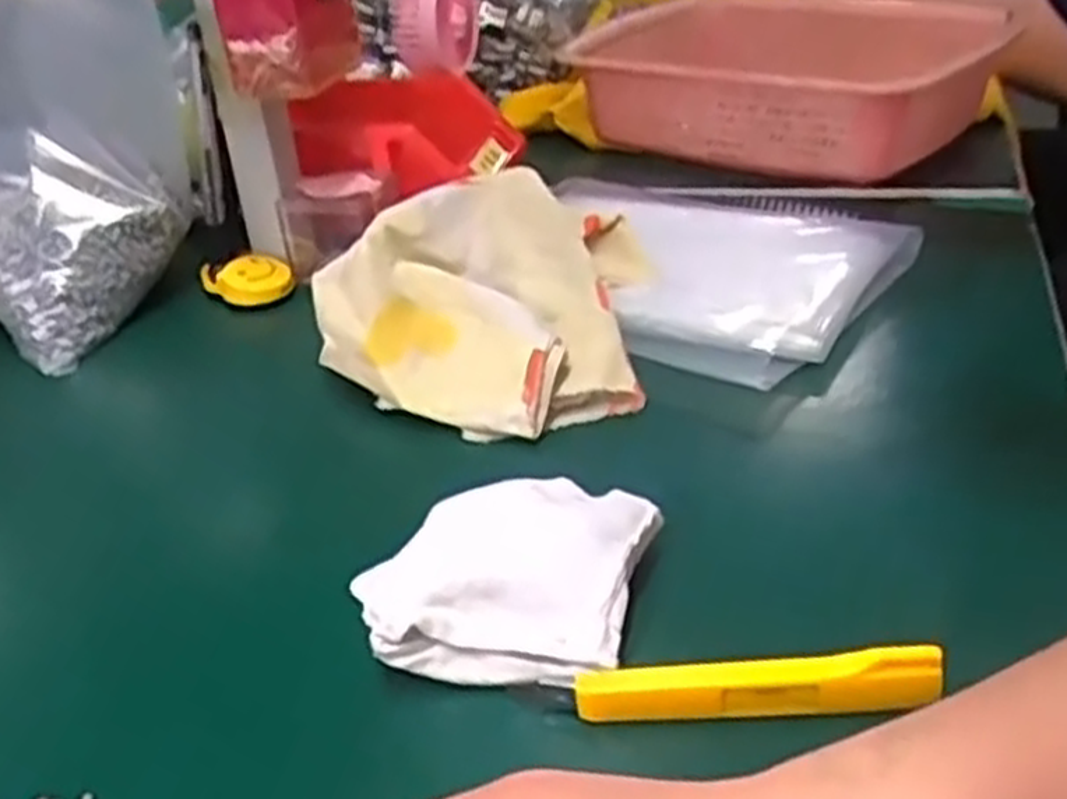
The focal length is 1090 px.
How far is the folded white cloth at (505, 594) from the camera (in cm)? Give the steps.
Edges: (350, 582), (630, 582)
Physical size ≈ 10.1 cm
Size in pixels = 630 - 350 = 280 px
Depth = focal length * physical size / size in pixels = 1090 * 10.1 / 280 = 39.3 cm
